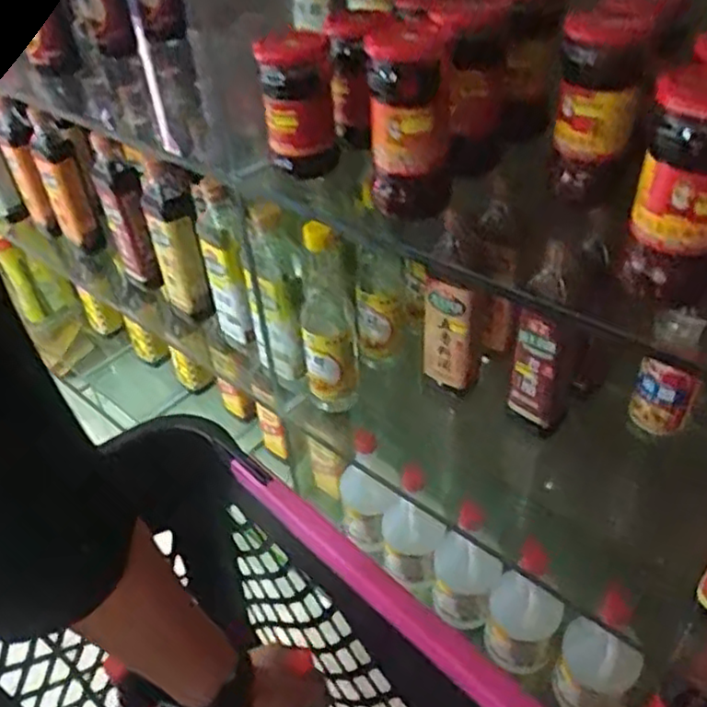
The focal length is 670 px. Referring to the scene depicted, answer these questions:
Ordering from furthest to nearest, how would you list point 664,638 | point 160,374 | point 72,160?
point 160,374, point 72,160, point 664,638

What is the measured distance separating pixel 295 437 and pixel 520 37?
2.240ft

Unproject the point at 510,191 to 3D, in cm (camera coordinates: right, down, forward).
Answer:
(15.8, -16.4, 67.6)

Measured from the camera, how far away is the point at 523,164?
0.622 meters

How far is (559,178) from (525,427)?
31.0cm

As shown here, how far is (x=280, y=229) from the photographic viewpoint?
753 millimetres

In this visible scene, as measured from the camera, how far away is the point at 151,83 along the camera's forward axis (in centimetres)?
95.3

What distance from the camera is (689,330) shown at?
2.223ft

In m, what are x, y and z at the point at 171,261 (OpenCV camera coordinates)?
(-0.244, -0.123, 0.899)

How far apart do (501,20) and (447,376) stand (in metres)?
0.396

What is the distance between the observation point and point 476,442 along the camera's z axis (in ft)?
2.719

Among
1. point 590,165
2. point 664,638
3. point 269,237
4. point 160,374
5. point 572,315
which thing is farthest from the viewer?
point 160,374

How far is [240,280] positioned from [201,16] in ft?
1.370

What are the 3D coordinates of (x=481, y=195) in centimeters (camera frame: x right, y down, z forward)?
(14.0, -17.2, 72.9)

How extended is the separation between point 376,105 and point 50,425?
1.294 ft

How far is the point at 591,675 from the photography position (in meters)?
0.740

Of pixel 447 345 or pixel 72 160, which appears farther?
pixel 72 160

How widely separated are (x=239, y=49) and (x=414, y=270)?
395mm

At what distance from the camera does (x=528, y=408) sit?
756 millimetres

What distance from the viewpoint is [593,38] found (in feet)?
1.533

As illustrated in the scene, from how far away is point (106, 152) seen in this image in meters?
0.897

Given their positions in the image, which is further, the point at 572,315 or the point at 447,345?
the point at 447,345
